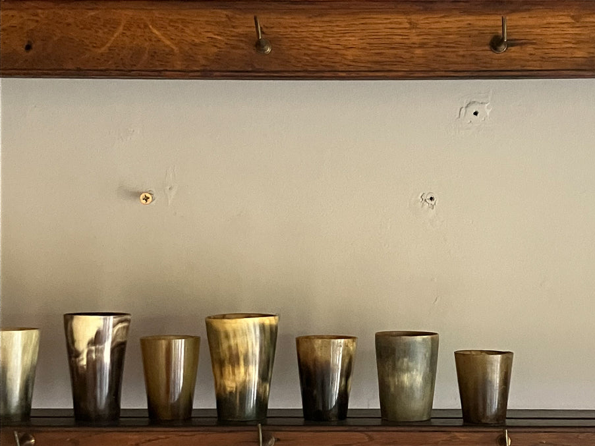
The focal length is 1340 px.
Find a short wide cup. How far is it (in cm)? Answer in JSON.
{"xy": [242, 363], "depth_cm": 126.1}
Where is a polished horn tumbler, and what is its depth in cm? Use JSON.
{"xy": [96, 364], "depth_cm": 126.1}
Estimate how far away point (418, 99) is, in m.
1.395
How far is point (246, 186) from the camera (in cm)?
140.2
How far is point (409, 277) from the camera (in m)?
1.399
